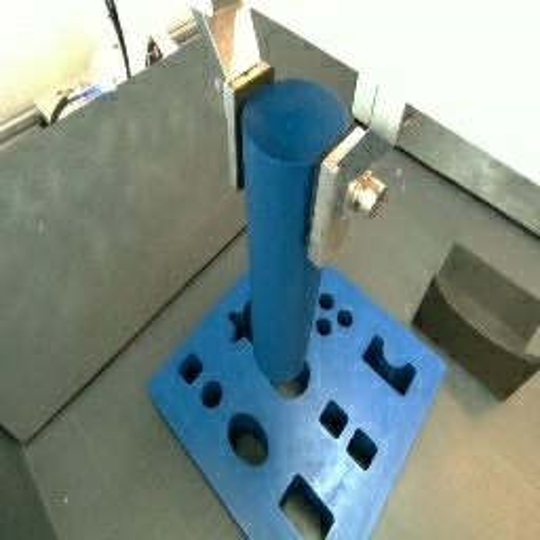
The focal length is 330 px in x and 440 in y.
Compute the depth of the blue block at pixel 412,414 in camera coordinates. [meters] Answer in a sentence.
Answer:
The distance between the lens and the blue block at pixel 412,414 is 0.319 m.
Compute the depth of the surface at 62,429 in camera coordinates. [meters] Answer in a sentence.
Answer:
The distance between the lens and the surface at 62,429 is 0.365 m.
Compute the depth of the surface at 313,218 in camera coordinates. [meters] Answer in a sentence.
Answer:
The distance between the lens and the surface at 313,218 is 0.123 m.
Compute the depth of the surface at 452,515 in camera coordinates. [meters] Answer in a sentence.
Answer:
The distance between the lens and the surface at 452,515 is 0.320 m.
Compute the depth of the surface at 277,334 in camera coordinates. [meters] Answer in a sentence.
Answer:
The distance between the lens and the surface at 277,334 is 0.177 m.
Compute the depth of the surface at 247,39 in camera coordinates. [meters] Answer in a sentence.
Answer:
The distance between the lens and the surface at 247,39 is 0.124 m.
